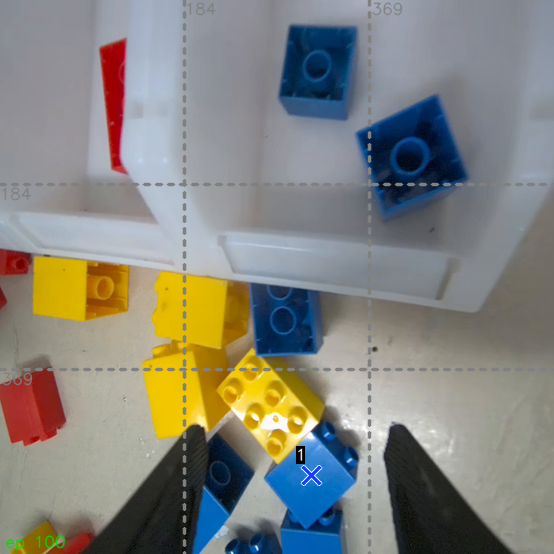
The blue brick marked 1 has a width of 4.2 cm.
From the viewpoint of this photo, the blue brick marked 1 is 16.3 cm away.
